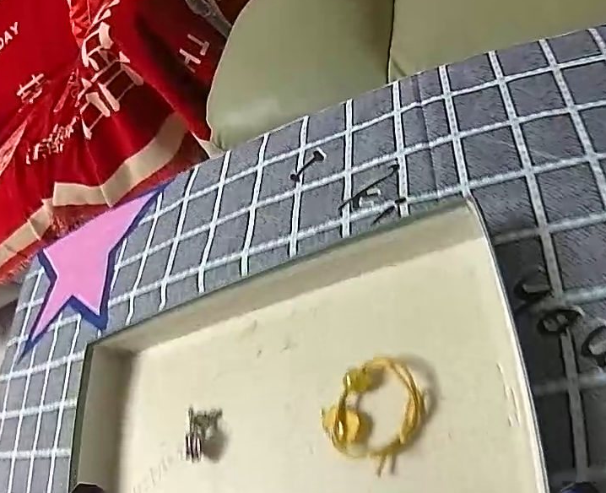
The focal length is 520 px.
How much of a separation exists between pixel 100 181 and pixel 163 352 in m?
0.728

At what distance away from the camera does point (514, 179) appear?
28.1 centimetres

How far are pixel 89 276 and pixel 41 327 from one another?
0.267ft

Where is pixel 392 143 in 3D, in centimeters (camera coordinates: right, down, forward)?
(6.0, -7.1, 34.6)

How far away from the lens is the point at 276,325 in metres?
0.313

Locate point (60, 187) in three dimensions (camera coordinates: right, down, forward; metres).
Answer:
(-0.516, -0.142, 1.027)

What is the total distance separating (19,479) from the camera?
390 millimetres

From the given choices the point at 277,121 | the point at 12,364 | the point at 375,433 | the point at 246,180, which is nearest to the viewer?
the point at 375,433

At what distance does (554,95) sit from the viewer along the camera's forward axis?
0.298 metres

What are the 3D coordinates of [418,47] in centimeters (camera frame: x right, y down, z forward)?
(12.7, -23.3, 56.0)

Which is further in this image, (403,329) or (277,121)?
(277,121)

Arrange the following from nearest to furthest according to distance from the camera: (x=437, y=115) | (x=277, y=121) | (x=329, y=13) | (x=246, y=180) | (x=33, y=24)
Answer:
(x=437, y=115) → (x=246, y=180) → (x=277, y=121) → (x=329, y=13) → (x=33, y=24)

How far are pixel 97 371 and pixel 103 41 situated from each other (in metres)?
0.607

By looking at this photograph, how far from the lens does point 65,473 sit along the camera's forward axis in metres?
0.359

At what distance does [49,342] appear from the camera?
46.3cm

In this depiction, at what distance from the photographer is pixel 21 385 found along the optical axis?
18.05 inches

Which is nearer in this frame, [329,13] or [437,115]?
[437,115]

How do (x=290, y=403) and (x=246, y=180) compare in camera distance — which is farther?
(x=246, y=180)

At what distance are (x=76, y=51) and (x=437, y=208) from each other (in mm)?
1411

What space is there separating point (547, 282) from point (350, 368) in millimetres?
112

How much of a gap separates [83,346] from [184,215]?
5.72 inches

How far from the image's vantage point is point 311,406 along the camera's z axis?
0.883ft

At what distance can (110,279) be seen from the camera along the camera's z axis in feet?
1.488
